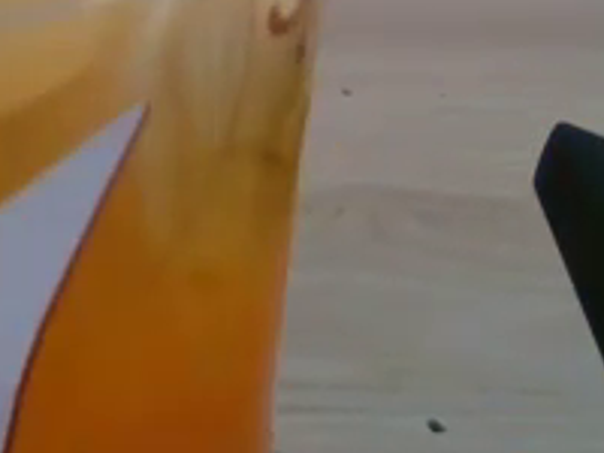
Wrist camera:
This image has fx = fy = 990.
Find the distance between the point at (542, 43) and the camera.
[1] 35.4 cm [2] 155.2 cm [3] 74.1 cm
1
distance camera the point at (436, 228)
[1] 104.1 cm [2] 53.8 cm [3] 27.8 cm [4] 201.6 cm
3
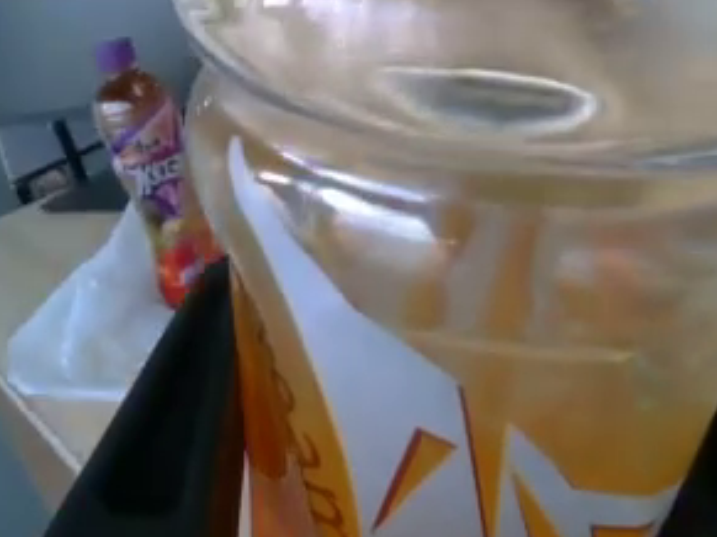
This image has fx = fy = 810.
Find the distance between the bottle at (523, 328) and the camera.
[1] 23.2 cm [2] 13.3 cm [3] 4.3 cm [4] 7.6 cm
4
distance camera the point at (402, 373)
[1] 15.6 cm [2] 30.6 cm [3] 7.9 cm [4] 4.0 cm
3
